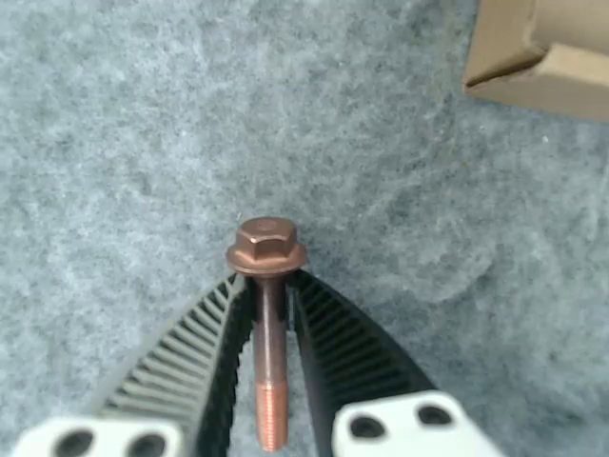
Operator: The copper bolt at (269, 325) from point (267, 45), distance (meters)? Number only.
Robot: 0.084
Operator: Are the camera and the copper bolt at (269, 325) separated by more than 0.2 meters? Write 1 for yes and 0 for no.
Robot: 0
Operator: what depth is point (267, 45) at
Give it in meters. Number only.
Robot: 0.133
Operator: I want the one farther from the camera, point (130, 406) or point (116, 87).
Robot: point (116, 87)
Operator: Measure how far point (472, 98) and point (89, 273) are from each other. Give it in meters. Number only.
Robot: 0.132
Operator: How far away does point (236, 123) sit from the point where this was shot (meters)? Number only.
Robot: 0.134
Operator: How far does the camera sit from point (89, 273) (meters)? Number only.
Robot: 0.139
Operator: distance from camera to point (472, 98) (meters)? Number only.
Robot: 0.131
